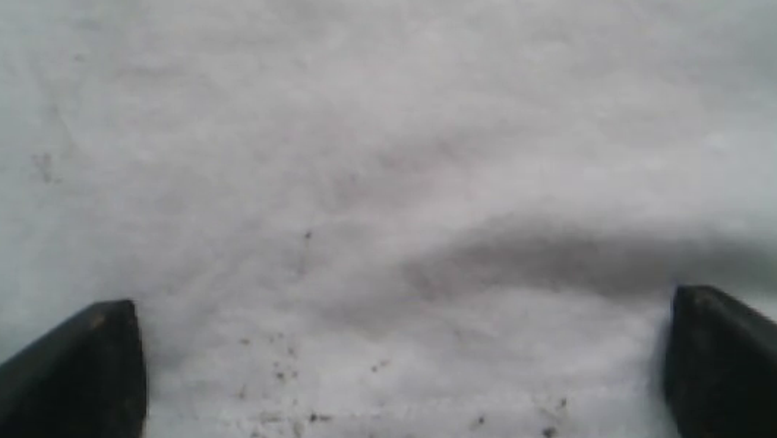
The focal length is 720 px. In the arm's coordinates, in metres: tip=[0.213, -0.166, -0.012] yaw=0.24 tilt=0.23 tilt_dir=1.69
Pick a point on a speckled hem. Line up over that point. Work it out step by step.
Speckled hem: pixel (397, 407)
Going straight down, the gripper lands at: (403, 338)
Error right in the image ~ -0.001 m
Error up in the image ~ -0.012 m
Image right, in the arm's axes = (cos(yaw), sin(yaw)) = (cos(0.24), sin(0.24)) = (0.971, 0.238)
Image up, in the arm's axes = (-sin(yaw), cos(yaw)) = (-0.238, 0.971)
Move = error right * image right + error up * image up = -0.001 * (0.971, 0.238) + (-0.012) * (-0.238, 0.971) = (0.002, -0.012) m
Goal = tip + move = (0.213, -0.166) + (0.002, -0.012) = (0.215, -0.178) m
Distance to move = sqrt(0.002**2 + (-0.012)**2) = 0.012 m
Lined up before moving (within 0.02 m)? 0.012 < 0.02, so yes
